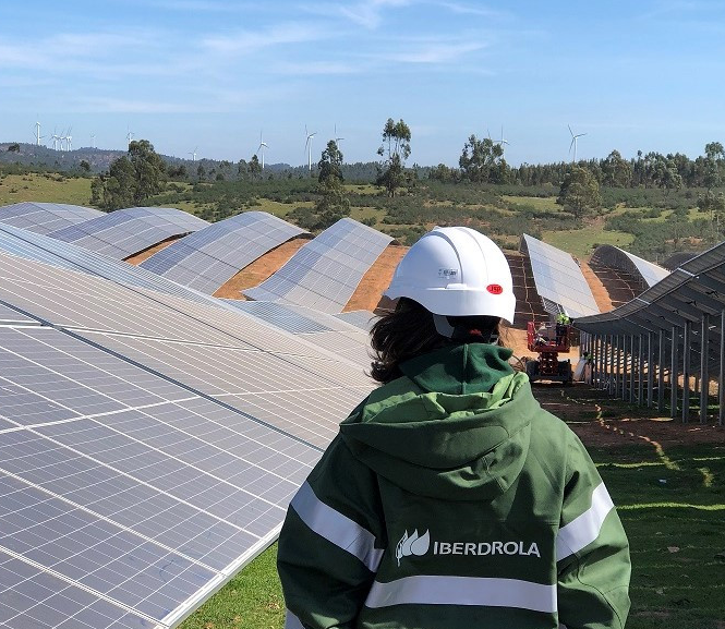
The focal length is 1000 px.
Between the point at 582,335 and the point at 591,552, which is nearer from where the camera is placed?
the point at 591,552

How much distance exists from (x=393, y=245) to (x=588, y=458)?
186 feet

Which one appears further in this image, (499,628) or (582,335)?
(582,335)

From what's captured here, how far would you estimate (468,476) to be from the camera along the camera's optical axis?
2975 millimetres

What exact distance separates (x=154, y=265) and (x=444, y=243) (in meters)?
38.0

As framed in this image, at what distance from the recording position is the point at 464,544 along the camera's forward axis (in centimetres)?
308

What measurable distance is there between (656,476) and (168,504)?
11.9 m

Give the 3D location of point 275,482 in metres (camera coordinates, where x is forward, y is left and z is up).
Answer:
(9.87, 0.86, -1.65)

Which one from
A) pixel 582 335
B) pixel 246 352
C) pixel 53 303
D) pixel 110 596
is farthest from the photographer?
pixel 582 335

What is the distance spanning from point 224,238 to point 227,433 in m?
37.0

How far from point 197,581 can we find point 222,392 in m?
5.19

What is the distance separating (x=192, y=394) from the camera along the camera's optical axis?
11443mm

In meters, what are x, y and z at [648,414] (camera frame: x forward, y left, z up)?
(30.42, -8.71, -3.06)

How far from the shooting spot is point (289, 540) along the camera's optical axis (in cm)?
305

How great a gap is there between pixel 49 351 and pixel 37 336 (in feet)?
1.23

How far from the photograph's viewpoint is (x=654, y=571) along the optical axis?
1061 centimetres

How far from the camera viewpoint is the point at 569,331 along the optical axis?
46.7 metres

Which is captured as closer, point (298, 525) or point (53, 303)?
point (298, 525)

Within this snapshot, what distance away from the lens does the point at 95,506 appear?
7.37 metres

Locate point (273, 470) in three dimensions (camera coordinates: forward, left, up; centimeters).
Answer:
(1020, 91, -158)

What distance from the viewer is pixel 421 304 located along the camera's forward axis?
3.40 m

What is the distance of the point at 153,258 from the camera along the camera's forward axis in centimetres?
4129

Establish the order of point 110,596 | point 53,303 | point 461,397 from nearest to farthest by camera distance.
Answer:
point 461,397 → point 110,596 → point 53,303
